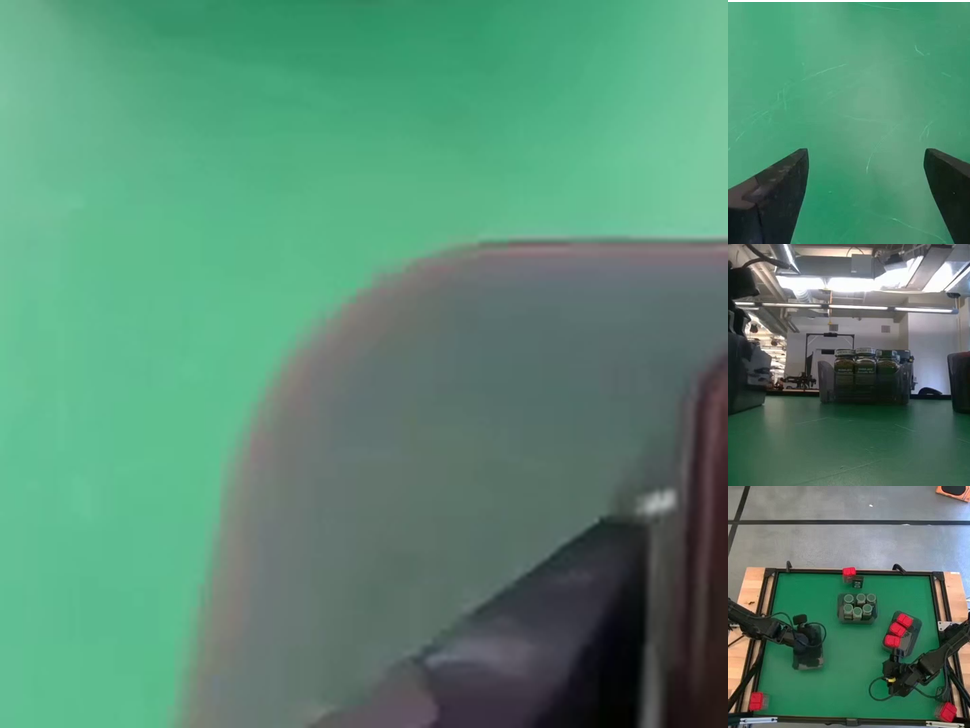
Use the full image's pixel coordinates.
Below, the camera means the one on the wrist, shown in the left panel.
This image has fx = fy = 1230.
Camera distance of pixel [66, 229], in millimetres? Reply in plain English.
From where the picture was taken, pixel [66, 229] is about 245mm away.
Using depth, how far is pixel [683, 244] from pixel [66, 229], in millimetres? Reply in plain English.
The Euclidean distance from pixel [683, 244] to pixel [66, 229] measures 117mm.
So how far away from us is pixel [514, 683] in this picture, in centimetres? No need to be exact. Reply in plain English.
The estimated depth of pixel [514, 683] from the camera is 7cm.
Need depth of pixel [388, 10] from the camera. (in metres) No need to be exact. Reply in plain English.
Along the camera's viewing axis, pixel [388, 10] is 0.23m out.
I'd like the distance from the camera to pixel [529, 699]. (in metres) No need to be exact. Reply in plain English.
Along the camera's viewing axis, pixel [529, 699] is 0.07m out.
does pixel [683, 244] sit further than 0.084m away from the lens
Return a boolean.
true
